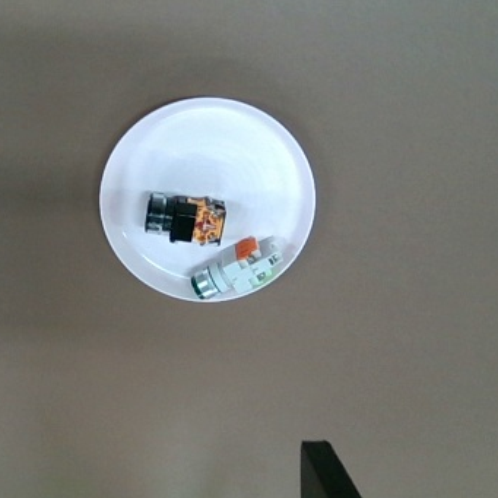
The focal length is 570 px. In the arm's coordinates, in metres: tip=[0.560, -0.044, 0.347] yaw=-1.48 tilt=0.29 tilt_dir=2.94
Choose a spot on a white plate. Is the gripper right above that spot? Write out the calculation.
White plate: pixel (205, 146)
Spot straight below the gripper: (189, 160)
Error right in the image ≈ 0.013 m
Error up in the image ≈ 0.013 m
Image right, in the arm's axes = (cos(yaw), sin(yaw)) = (cos(-1.48), sin(-1.48)) = (0.091, -0.996)
Image up, in the arm's axes = (-sin(yaw), cos(yaw)) = (0.996, 0.091)
Move = error right · image right + error up · image up = 0.013 · (0.091, -0.996) + 0.013 · (0.996, 0.091) = (0.014, -0.012) m
Goal = tip + move = (0.560, -0.044) + (0.014, -0.012) = (0.574, -0.056) m
Length of the move = √(0.014² + (-0.012)²) = 0.018 m
Lined up (within 0.02 m)? 0.018 < 0.02, so yes
